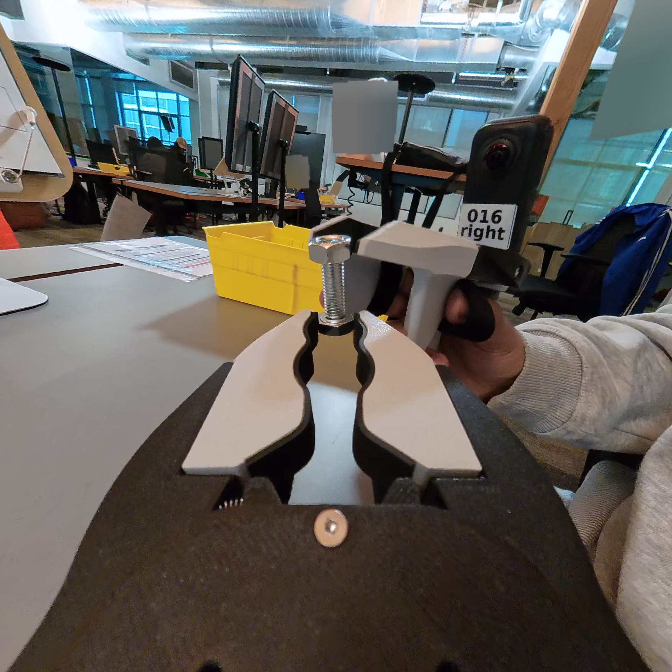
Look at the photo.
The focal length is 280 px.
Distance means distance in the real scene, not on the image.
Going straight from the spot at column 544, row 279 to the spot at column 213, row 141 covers 352 centimetres.
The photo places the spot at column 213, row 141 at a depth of 311 centimetres.
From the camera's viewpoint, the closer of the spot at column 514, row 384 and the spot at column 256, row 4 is the spot at column 514, row 384.
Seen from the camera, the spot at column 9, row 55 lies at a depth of 30 centimetres.
